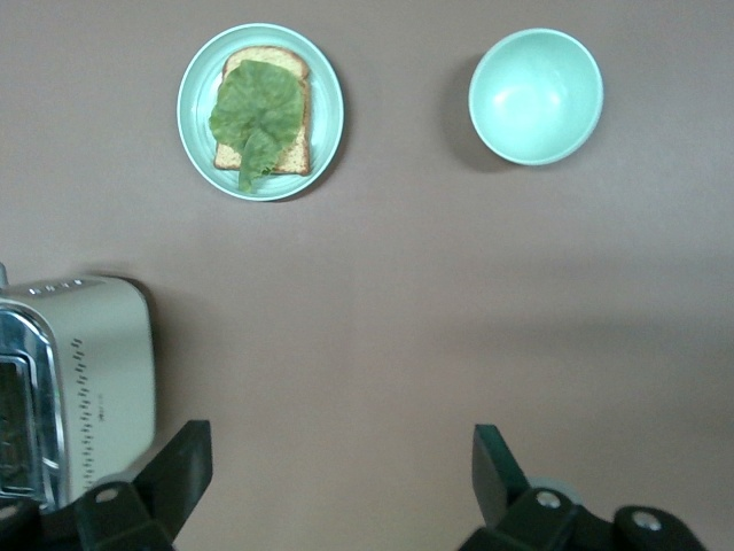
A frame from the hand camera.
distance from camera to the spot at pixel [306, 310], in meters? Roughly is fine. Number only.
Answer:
0.57
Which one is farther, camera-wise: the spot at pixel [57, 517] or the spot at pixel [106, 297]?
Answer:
spot at pixel [106, 297]
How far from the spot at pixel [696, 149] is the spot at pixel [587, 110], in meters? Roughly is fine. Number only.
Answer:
0.15
